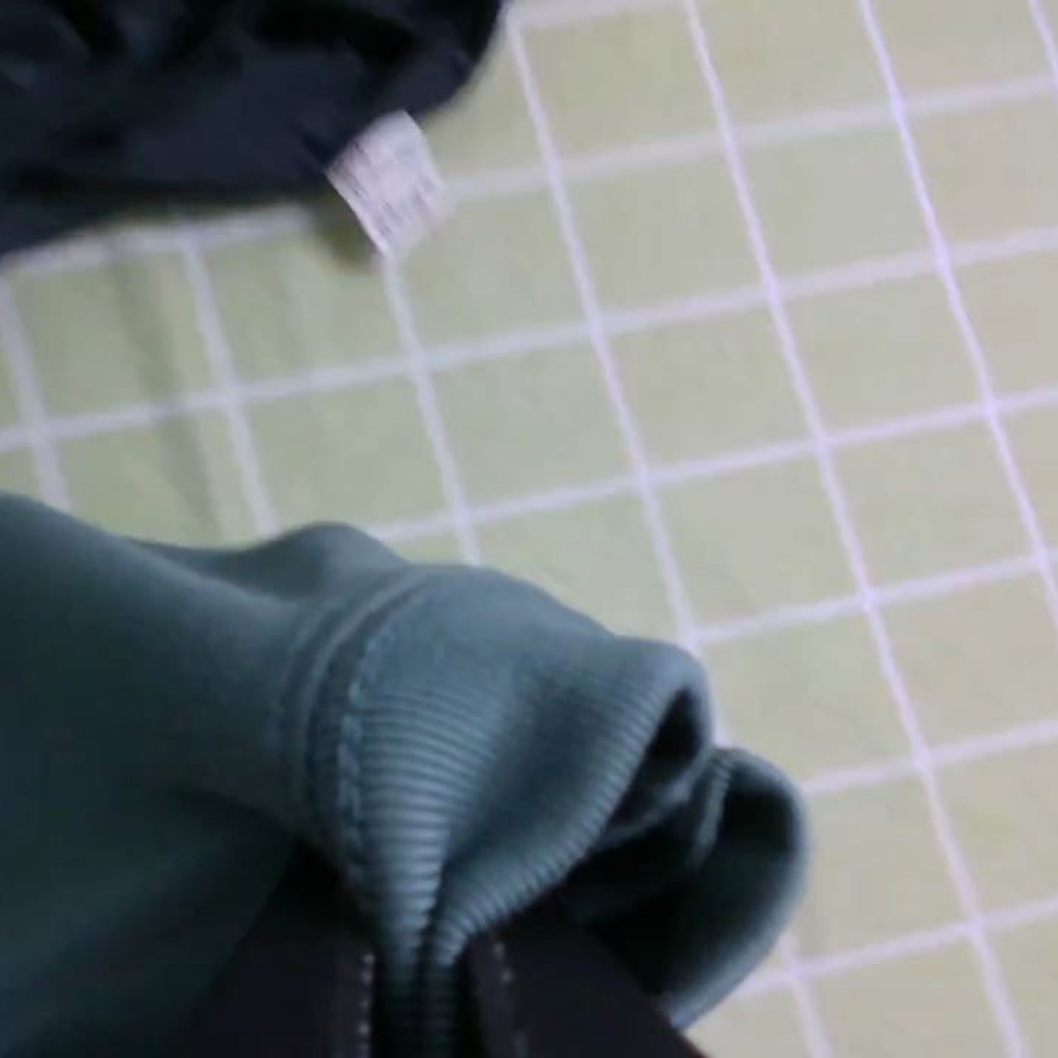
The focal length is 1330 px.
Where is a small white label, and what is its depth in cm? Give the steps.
Pixel: (390, 182)
Edge pixels: (361, 135), (429, 234)
Apparent span = sqrt((429 - 361)**2 + (234 - 135)**2) = 120 px
Real span ~ 2.8 cm
Depth = focal length * real span / apparent span = 1330 * 2.8 / 120 = 31.0 cm
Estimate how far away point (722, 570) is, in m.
0.318
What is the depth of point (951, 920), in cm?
31.5
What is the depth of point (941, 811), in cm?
31.8
